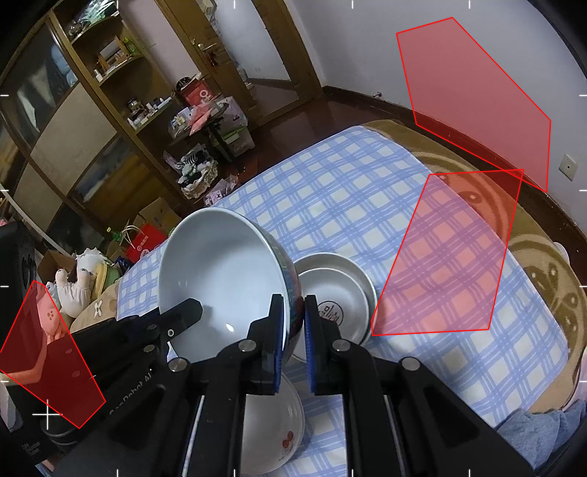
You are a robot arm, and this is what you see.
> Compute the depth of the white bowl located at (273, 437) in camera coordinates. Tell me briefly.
Approximately 21.9 cm.
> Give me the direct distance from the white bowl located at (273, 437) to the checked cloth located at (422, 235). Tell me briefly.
36.3 cm
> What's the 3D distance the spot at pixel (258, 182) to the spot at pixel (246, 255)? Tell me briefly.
Roughly 41.2 cm in a straight line.
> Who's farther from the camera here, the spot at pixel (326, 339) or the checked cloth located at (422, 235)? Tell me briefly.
The checked cloth located at (422, 235) is the farther one.
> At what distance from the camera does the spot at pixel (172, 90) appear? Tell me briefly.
Estimated at 111.4 cm.
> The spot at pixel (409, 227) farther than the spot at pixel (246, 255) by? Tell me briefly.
The spot at pixel (409, 227) is 16.0 cm farther back.
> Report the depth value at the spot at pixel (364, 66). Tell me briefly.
118.7 cm or so.
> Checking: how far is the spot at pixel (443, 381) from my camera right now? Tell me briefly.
18.9 cm, roughly.
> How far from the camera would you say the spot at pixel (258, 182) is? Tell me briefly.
It's 53.9 cm away.
